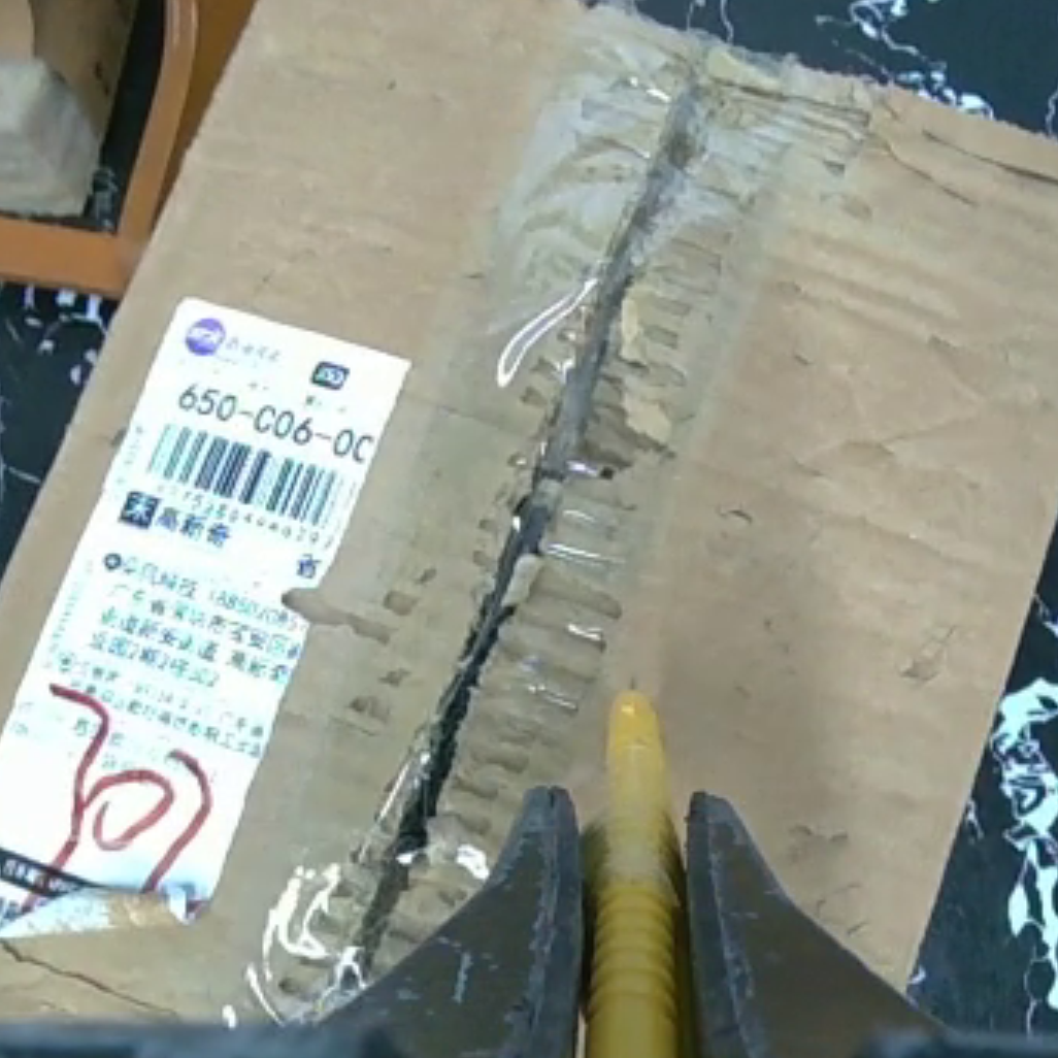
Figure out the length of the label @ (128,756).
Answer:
120 millimeters
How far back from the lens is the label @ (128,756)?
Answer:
223 millimeters
